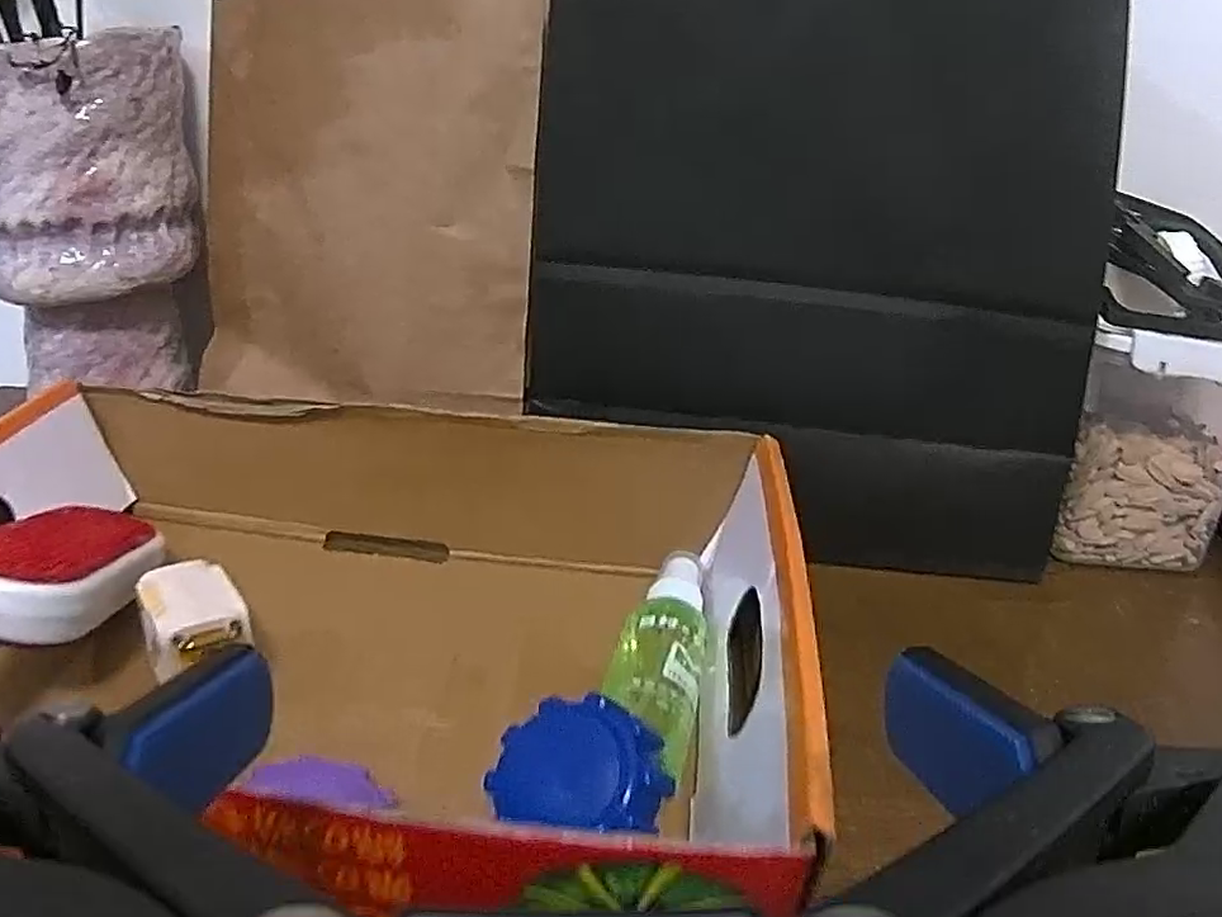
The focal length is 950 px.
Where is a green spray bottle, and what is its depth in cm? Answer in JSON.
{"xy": [663, 658], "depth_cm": 31.4}
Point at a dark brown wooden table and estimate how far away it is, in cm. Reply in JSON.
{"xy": [1024, 658], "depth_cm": 36.2}
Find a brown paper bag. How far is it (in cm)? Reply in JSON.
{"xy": [378, 188], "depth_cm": 46.3}
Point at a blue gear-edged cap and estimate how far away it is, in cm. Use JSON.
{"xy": [581, 766], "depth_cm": 24.5}
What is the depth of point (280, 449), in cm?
42.0
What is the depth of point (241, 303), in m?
0.523
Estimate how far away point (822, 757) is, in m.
0.206
